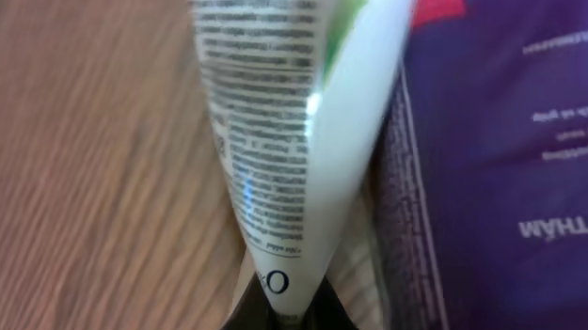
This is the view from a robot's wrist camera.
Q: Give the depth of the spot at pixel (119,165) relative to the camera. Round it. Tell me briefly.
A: About 15 cm from the camera.
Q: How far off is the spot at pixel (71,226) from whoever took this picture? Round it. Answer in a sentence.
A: I'd estimate 16 cm.
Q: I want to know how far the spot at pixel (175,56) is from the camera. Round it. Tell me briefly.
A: 14 cm from the camera.
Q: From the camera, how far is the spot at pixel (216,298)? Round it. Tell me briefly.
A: Somewhere near 16 cm.
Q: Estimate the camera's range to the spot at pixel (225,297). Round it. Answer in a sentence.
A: I'd say 16 cm.
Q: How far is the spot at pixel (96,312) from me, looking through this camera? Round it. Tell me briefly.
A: About 17 cm.
